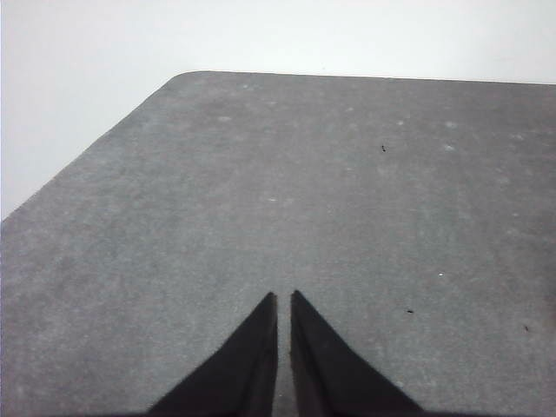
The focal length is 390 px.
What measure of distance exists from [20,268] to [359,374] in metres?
0.31

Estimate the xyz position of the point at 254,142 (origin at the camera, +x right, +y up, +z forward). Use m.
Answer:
(-0.037, 0.082, 0.484)

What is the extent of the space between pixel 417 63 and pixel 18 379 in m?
0.68

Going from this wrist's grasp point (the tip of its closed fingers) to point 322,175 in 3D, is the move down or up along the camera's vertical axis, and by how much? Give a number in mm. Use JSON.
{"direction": "up", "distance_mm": 66}

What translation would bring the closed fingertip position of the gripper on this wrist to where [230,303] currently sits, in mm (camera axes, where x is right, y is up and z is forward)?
(-38, -36, 150)

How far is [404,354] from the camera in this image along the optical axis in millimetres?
239

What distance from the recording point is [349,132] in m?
0.51

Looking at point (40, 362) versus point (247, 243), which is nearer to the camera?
point (40, 362)

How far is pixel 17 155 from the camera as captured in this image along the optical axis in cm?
83.4

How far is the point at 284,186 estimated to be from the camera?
39.9 centimetres

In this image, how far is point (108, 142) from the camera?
0.48 m

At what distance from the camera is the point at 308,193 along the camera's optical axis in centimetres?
38.8

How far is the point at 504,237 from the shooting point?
33.1cm

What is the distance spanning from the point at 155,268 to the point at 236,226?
77mm

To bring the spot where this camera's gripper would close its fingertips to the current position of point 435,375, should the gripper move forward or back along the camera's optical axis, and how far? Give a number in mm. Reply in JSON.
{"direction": "forward", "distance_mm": 105}

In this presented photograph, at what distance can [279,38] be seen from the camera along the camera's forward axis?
67.5 centimetres

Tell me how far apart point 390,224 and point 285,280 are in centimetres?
11.5

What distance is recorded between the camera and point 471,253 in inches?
12.43

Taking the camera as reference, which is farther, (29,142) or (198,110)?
(29,142)

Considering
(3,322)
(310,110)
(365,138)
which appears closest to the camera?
(3,322)

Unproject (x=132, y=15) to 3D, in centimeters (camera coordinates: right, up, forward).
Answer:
(-25.8, 32.9, 67.4)

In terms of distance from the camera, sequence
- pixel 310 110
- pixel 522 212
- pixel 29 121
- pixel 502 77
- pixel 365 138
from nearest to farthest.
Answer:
pixel 522 212 < pixel 365 138 < pixel 310 110 < pixel 502 77 < pixel 29 121

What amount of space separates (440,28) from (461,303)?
1.737 ft

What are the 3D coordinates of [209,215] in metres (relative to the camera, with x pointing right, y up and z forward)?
(-0.068, -0.006, 0.358)

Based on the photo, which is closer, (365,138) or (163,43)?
(365,138)

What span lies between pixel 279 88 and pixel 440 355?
0.51 meters

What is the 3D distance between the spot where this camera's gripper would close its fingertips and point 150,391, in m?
0.14
